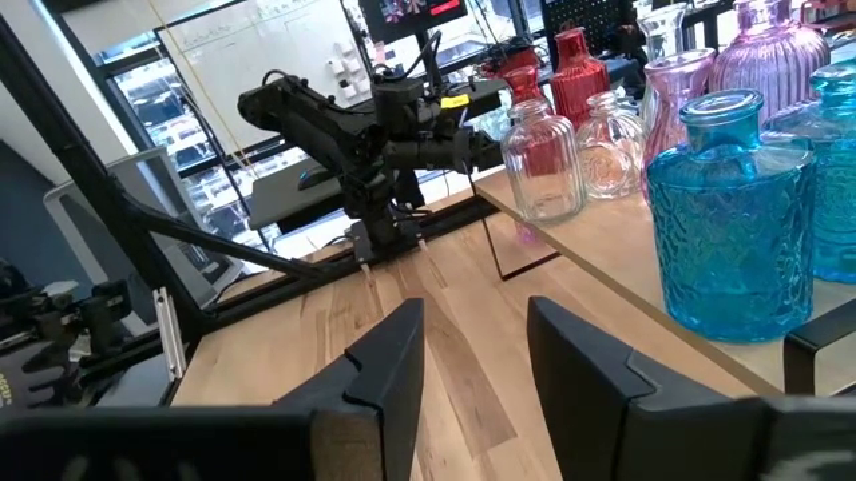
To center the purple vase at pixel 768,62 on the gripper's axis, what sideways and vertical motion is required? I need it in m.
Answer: 0.187 right, 0.066 up
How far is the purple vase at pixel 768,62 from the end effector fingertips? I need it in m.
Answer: 0.269
